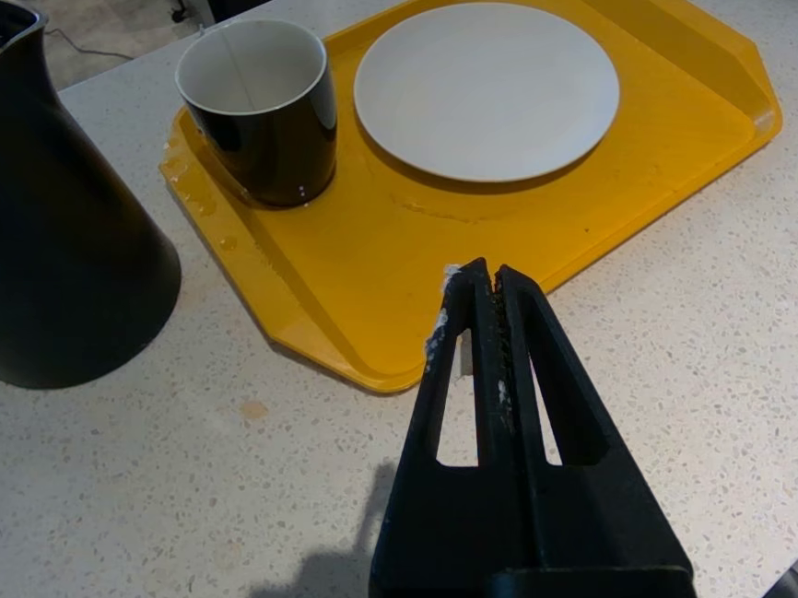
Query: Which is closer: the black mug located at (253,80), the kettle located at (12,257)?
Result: It looks like the kettle is nearer.
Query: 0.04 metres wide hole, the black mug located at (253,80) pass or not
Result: no
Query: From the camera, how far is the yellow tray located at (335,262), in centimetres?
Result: The depth is 40.1 centimetres.
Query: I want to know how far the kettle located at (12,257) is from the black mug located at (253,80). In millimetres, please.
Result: They're about 193 millimetres apart.
